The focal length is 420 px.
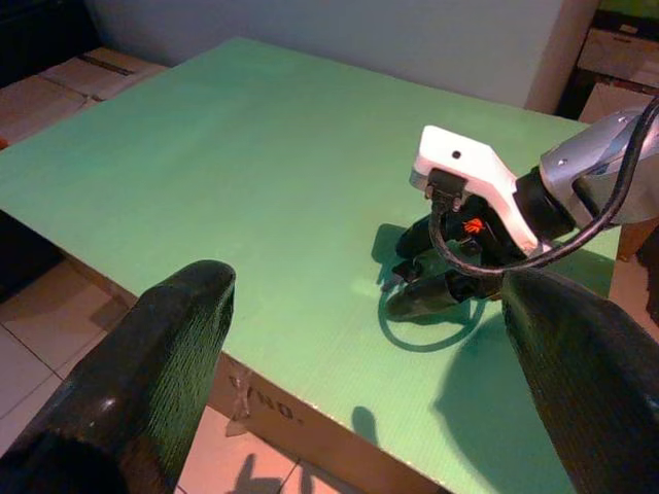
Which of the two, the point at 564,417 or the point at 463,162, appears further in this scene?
the point at 463,162

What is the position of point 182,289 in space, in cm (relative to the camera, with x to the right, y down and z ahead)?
(-2.8, 0.7, 7.8)

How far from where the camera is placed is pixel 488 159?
0.255m

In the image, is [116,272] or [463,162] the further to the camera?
[116,272]

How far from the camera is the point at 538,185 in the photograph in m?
0.252

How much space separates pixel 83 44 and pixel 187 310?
1.004 metres

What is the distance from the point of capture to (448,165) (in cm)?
24.8

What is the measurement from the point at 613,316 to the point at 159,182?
423 mm

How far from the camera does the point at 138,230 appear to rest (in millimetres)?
378

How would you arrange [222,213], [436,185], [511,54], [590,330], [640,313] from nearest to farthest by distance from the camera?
1. [590,330]
2. [436,185]
3. [222,213]
4. [511,54]
5. [640,313]

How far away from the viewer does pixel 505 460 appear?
0.831 feet

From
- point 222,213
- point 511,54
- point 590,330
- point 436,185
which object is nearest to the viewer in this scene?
point 590,330

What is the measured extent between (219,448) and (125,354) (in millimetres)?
790

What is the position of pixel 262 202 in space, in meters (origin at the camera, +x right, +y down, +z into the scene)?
(-0.069, -0.047, 0.405)

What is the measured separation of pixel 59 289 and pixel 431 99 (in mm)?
871

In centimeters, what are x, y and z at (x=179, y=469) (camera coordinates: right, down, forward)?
(-2.8, 4.0, 7.6)

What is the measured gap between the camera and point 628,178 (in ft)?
0.664

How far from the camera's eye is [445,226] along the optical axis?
279 mm

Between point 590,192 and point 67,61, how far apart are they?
0.953 meters

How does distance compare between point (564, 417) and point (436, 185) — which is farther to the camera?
point (436, 185)

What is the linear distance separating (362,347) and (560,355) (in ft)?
0.766

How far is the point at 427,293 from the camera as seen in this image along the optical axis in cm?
29.1

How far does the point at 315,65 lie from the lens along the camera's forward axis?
1.955ft
